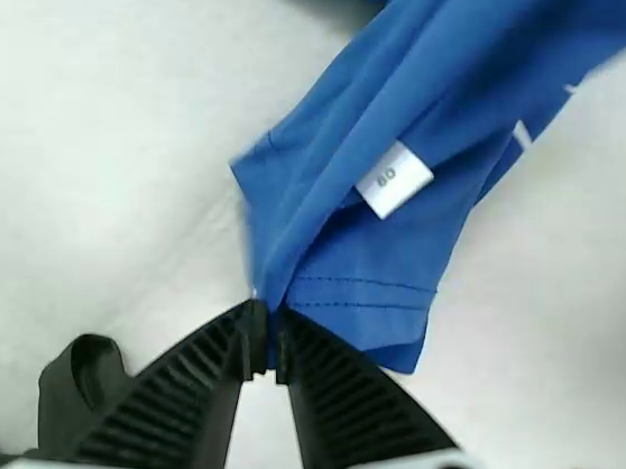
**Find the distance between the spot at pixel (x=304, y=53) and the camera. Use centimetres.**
20.8

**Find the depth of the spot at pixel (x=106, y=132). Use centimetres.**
22.4

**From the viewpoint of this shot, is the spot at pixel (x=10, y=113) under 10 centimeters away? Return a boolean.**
False

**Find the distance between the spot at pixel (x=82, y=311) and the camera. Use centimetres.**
24.7

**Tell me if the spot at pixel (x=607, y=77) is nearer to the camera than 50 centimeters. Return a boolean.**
True

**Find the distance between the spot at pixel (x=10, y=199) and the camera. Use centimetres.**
23.6

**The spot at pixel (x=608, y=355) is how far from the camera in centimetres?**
22.7

